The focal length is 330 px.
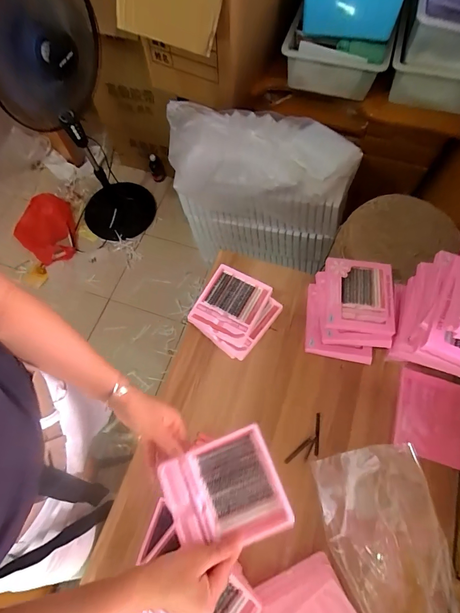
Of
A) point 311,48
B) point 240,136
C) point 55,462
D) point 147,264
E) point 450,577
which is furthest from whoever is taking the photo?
point 147,264

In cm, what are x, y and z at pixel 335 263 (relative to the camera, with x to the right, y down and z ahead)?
(23.3, -9.5, 73.3)

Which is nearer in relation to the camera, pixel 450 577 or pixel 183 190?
pixel 450 577

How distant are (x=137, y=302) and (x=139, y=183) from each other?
33.26 inches

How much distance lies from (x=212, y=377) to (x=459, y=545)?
54.7 centimetres

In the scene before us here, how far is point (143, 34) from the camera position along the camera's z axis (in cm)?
90.4

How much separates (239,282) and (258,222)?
1.527 ft

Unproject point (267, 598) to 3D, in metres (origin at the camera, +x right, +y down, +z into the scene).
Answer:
(0.062, 0.484, 0.548)

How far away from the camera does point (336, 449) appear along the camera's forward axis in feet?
2.132

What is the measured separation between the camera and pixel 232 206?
1104 mm

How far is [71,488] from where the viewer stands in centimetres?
45.1

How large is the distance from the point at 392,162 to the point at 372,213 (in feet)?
1.885

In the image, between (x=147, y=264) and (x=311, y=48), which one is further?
(x=147, y=264)

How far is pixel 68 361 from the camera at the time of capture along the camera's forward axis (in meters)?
0.471

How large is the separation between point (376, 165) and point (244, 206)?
624 mm

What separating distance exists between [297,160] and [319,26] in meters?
0.786

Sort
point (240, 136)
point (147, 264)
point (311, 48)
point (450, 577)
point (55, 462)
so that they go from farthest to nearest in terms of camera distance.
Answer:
point (147, 264)
point (311, 48)
point (240, 136)
point (450, 577)
point (55, 462)

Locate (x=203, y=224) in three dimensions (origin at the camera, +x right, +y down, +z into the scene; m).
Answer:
(-0.101, -0.306, 1.239)

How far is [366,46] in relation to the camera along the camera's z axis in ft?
3.339

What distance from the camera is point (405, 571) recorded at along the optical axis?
59.8 centimetres

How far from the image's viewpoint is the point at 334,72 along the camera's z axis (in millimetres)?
1060

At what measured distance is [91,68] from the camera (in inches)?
41.59

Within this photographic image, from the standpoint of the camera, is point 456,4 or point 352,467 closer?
point 352,467
